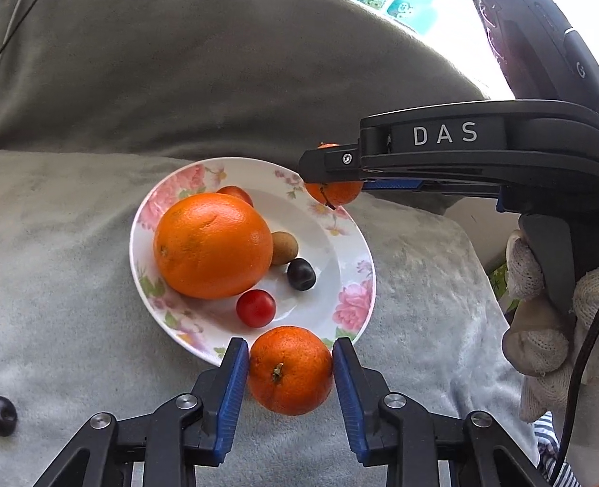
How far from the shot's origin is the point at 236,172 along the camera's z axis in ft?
0.786

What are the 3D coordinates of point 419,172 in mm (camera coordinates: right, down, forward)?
(38, -23, 87)

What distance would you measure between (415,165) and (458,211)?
45.5cm

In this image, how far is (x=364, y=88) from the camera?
261 mm

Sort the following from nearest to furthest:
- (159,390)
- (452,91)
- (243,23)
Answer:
1. (159,390)
2. (243,23)
3. (452,91)

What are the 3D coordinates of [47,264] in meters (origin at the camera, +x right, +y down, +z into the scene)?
(-0.174, 0.009, 0.148)

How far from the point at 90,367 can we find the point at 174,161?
7.53 inches

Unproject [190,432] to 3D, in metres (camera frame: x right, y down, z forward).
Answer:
(-0.030, 0.051, 0.064)

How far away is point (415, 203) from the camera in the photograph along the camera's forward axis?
40.3cm

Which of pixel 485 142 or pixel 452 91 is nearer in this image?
pixel 485 142

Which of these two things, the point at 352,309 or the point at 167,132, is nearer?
the point at 352,309

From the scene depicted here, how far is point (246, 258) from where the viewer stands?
0.513 feet

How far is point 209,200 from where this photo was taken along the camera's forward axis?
6.07 inches

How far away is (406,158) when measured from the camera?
8.3cm

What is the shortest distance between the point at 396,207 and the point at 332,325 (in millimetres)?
223

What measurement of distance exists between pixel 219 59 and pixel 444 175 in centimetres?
22.5

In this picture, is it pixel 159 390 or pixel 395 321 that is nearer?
pixel 159 390

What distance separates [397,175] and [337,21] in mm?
200

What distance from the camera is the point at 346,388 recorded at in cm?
8.8

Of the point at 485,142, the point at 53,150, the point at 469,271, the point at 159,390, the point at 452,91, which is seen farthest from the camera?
the point at 469,271

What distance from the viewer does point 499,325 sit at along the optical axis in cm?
31.6

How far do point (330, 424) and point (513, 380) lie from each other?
262 millimetres

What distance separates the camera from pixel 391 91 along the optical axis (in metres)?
0.265
